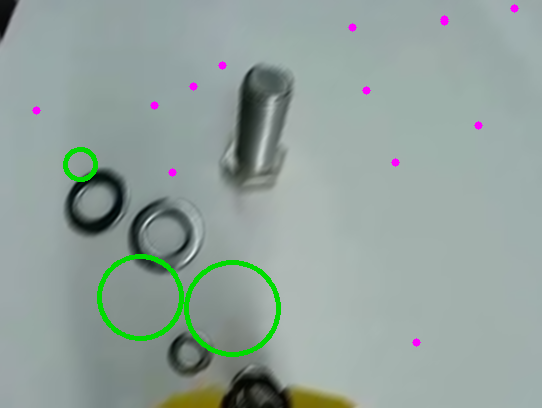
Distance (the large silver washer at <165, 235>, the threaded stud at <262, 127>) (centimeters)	7.2
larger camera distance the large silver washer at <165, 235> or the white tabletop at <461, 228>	white tabletop
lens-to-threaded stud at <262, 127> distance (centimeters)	13.9
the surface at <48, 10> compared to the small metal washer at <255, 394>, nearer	small metal washer at <255, 394>
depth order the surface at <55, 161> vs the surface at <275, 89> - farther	surface at <55, 161>
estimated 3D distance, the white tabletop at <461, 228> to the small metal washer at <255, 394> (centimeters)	15.8
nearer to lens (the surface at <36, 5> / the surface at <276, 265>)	surface at <276, 265>
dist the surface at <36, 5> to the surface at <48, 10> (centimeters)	3.0
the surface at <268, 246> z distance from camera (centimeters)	16.9
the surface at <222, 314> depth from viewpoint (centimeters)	15.3
